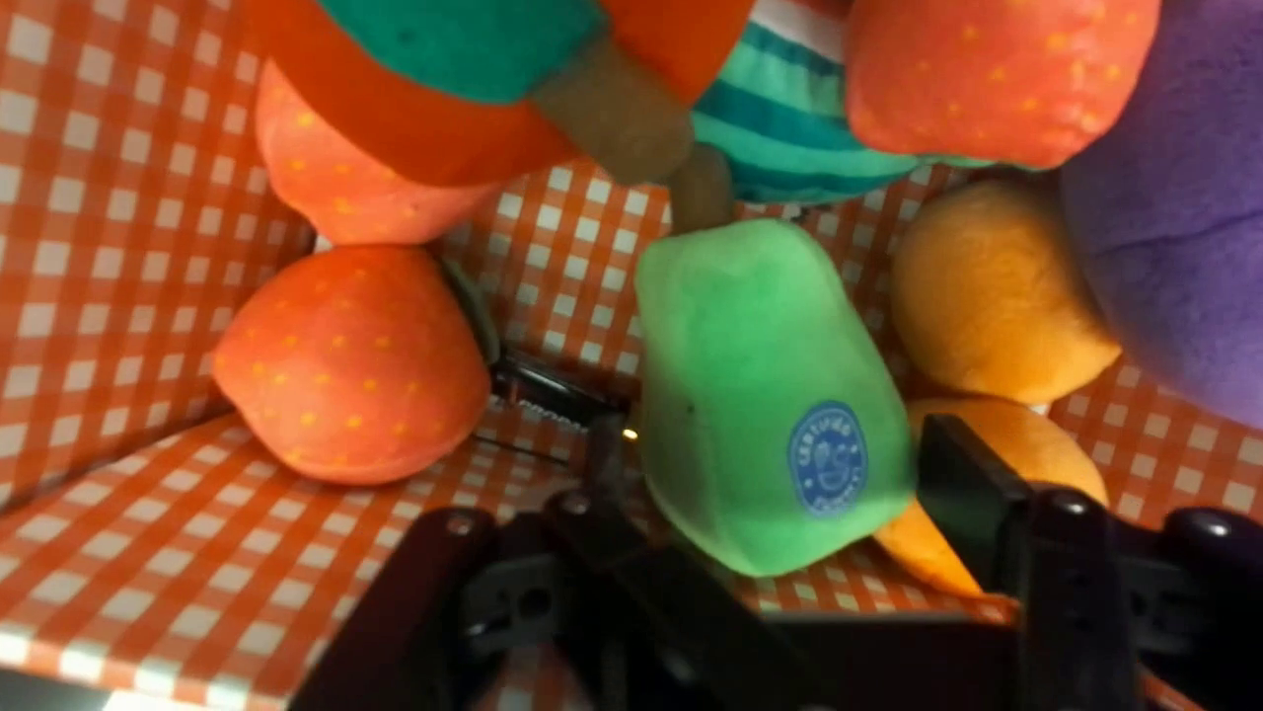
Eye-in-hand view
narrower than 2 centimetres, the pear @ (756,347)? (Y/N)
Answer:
N
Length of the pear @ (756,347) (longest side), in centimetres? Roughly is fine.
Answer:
8 centimetres
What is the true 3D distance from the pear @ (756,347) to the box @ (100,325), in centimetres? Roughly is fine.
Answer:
12 centimetres
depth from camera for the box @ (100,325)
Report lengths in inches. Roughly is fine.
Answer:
5 inches
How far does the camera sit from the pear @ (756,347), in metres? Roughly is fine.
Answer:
0.15 metres
